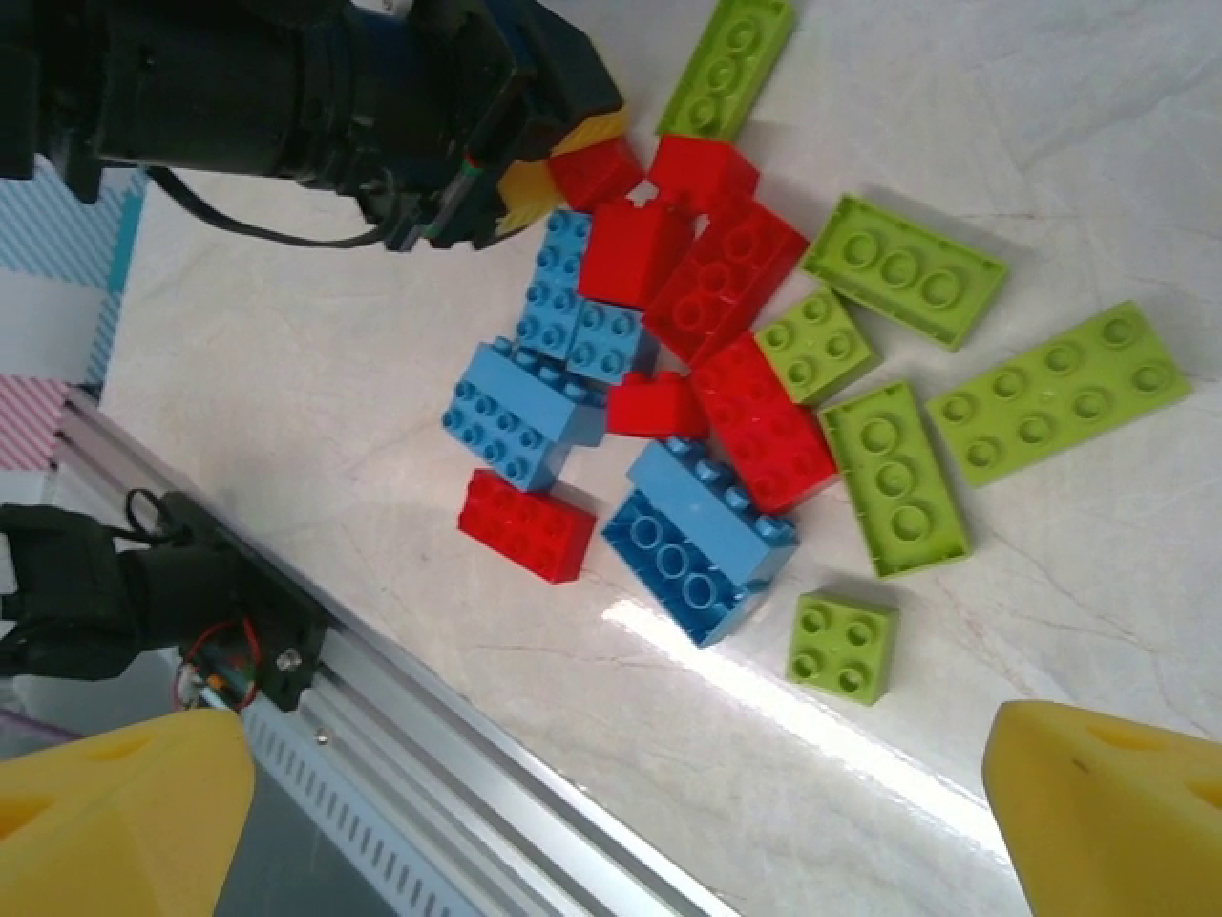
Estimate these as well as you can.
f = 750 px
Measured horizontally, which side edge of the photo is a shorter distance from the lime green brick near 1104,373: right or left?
right

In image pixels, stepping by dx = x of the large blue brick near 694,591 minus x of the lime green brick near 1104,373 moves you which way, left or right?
left

